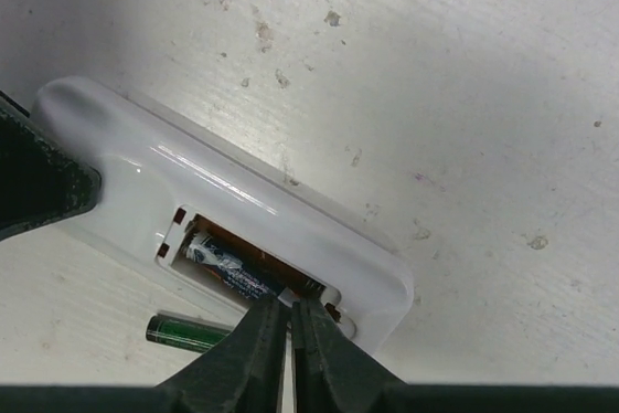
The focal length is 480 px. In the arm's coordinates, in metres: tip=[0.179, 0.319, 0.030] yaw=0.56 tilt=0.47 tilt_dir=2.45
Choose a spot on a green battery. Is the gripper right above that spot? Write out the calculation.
Green battery: at (181, 332)
Where the gripper would land: (287, 302)
Gap right in the picture ≈ -0.043 m
Gap up in the picture ≈ -0.026 m
Picture right, in the arm's axes = (cos(yaw), sin(yaw)) = (cos(0.56), sin(0.56)) = (0.847, 0.531)
Picture up, in the arm's axes = (-sin(yaw), cos(yaw)) = (-0.531, 0.847)
Move = gap right × picture right + gap up × picture up = -0.043 × (0.847, 0.531) + (-0.026) × (-0.531, 0.847) = (-0.023, -0.045) m
New position = tip + move = (0.179, 0.319) + (-0.023, -0.045) = (0.156, 0.274) m
Length of the move = √((-0.023)² + (-0.045)²) = 0.051 m
Lined up (within 0.02 m)? 0.051 ≥ 0.02, so no
